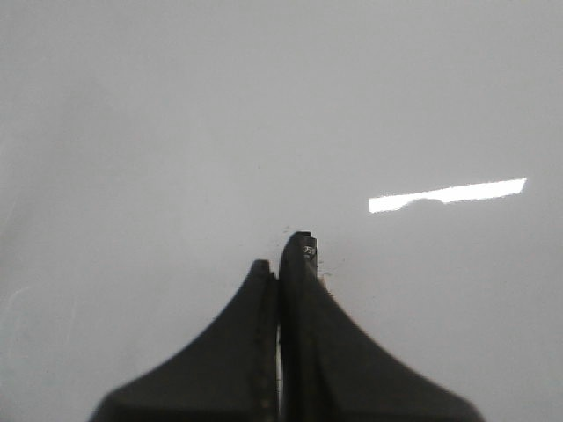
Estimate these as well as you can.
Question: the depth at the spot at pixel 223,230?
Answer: 387 mm

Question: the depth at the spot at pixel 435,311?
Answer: 354 mm

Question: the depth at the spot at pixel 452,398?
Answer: 63 mm

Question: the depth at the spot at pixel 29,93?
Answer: 430 mm

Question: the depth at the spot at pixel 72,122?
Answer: 419 mm

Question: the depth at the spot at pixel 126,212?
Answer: 402 mm

